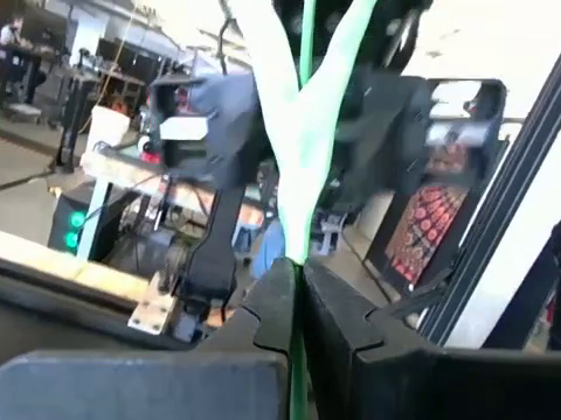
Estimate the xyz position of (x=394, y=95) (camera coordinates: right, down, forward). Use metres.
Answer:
(0.050, -0.051, 0.170)

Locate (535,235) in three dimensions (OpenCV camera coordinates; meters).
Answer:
(1.480, 0.147, 2.243)

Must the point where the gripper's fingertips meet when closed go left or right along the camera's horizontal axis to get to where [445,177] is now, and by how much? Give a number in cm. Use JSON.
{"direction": "right", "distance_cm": 7.4}

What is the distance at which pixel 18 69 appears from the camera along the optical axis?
4613 millimetres

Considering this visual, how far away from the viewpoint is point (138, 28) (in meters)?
4.482

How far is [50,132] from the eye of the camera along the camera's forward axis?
4.785 metres

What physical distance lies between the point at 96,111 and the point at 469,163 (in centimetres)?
456.0

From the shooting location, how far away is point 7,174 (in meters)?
3.175

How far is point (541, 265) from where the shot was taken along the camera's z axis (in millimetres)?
2296

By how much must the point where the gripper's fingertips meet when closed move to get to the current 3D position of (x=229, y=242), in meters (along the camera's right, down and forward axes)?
(-0.080, 0.027, 0.444)

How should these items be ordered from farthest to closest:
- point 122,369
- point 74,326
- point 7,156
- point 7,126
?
point 7,126 → point 7,156 → point 74,326 → point 122,369

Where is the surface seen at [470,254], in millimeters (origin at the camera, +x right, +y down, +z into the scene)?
(270, 64, 549)

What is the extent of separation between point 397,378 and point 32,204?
341.3cm

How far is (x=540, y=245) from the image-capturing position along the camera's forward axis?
2211 mm

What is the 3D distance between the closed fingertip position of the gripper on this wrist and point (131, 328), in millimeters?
507

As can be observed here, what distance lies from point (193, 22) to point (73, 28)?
1.528 meters

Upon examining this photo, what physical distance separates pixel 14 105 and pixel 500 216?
5.757 metres

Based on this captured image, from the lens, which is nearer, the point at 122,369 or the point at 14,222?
the point at 122,369

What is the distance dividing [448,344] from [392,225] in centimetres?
348.6

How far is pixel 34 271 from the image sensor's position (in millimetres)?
577

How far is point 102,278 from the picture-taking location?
64.8cm

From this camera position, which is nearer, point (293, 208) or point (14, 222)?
point (293, 208)

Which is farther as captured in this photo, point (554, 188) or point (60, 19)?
point (60, 19)

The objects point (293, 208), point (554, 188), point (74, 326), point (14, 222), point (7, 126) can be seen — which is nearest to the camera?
point (293, 208)

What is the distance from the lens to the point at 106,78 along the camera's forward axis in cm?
460.1

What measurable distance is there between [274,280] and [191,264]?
1.565ft

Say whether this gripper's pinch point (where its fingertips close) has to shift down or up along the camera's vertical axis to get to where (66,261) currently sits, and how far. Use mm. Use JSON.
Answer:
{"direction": "down", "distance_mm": 73}
